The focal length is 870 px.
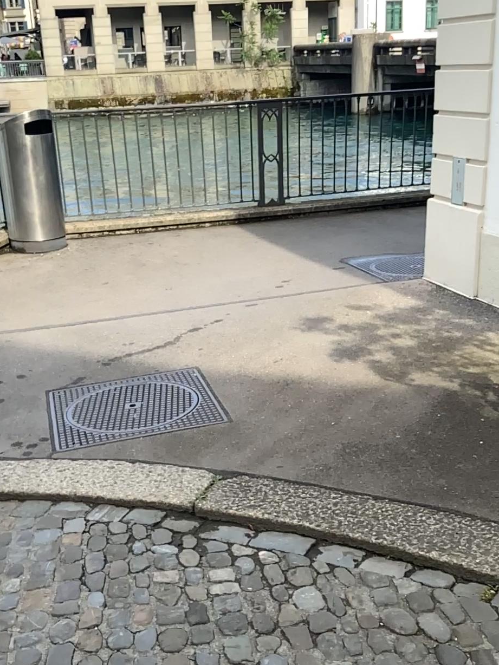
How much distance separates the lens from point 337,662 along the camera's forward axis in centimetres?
238

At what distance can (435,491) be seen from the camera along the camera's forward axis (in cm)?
325

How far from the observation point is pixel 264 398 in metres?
4.26

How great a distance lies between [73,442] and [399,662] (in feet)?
6.71

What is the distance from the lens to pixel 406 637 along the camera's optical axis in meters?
2.47

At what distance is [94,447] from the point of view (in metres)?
3.90

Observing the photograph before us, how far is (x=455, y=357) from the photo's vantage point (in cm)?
464

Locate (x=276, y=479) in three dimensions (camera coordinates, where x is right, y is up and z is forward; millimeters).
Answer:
(110, -591, 3456)

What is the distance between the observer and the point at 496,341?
4.85m

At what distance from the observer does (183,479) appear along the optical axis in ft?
11.6

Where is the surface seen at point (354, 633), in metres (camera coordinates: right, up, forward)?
(0.31, -0.89, 2.51)

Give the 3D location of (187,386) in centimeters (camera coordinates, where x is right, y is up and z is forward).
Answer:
(-32, -28, 449)

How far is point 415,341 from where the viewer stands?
16.2 feet
